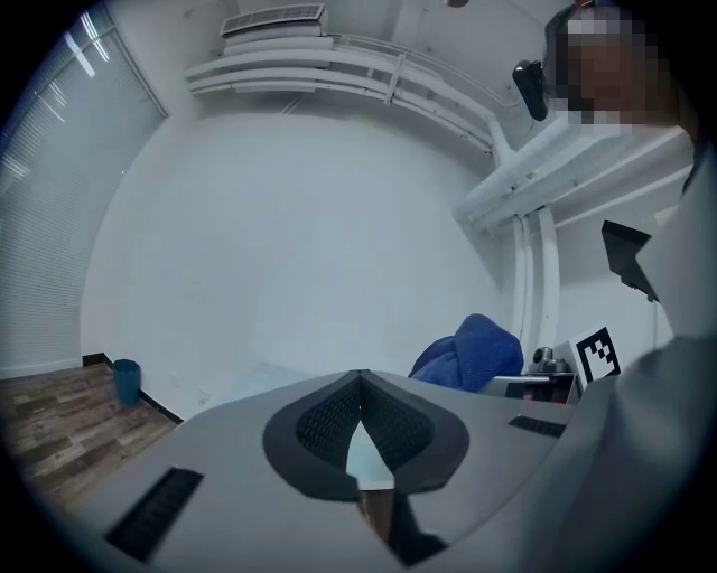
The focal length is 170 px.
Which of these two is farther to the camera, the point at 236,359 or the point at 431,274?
the point at 431,274

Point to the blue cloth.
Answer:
(476, 349)

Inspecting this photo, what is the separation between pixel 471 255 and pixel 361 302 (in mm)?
868

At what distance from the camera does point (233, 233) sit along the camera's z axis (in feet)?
2.762

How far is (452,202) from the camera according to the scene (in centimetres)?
110.7

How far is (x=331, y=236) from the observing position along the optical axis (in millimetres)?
927

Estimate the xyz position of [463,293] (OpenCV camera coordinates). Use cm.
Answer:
(69.9, 4.8, 102.7)

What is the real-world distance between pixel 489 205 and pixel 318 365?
4.607 feet

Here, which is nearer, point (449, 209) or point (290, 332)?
point (290, 332)

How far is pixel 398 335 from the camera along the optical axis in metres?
0.922

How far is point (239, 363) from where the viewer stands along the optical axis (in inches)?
30.14

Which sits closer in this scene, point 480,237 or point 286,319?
point 286,319

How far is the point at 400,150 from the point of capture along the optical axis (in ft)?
3.593

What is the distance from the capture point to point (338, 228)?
0.940 meters

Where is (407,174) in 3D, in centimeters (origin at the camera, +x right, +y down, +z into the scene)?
(35.2, -82.1, 107.1)

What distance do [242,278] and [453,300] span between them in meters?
1.270

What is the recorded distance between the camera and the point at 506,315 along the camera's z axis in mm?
1049

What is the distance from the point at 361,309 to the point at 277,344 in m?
0.486
